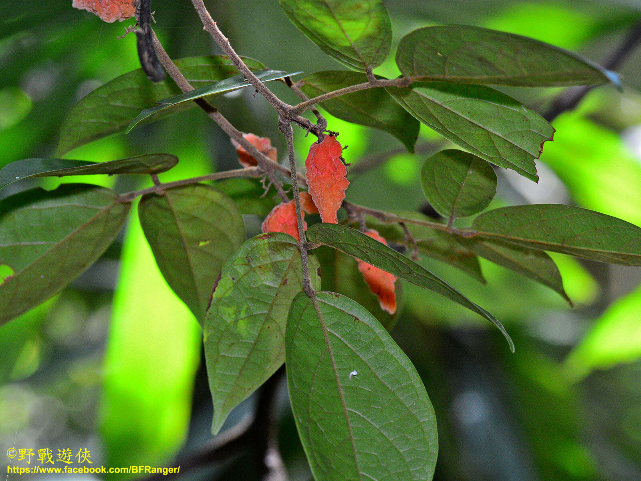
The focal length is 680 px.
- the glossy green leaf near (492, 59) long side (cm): 6.9
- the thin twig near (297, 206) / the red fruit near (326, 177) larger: thin twig
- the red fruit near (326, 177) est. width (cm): 1.4
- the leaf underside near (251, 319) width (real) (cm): 3.1
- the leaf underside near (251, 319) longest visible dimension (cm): 8.3
